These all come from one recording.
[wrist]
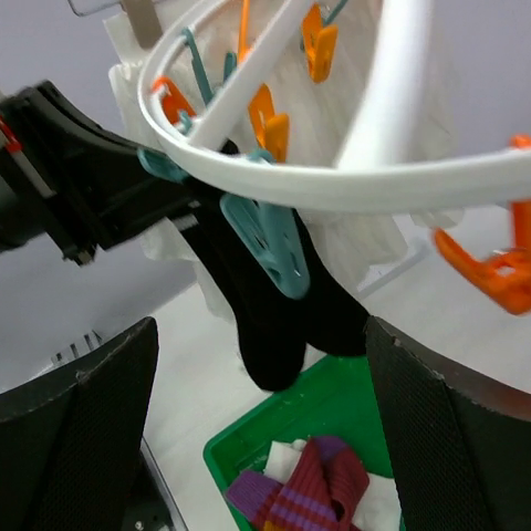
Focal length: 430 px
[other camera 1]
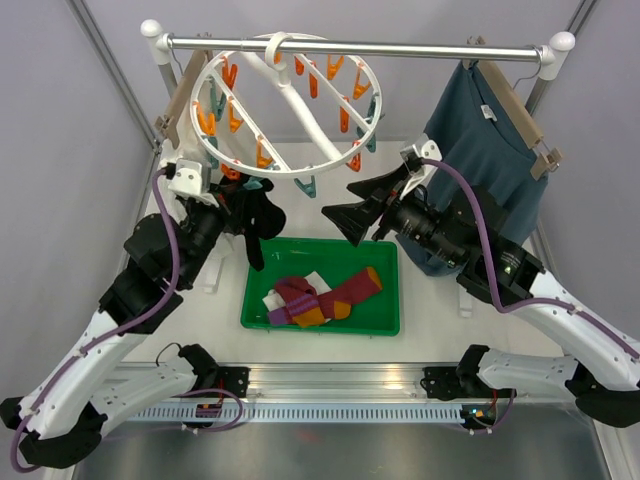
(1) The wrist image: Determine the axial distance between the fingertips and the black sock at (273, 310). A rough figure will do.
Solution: approx. 12 centimetres
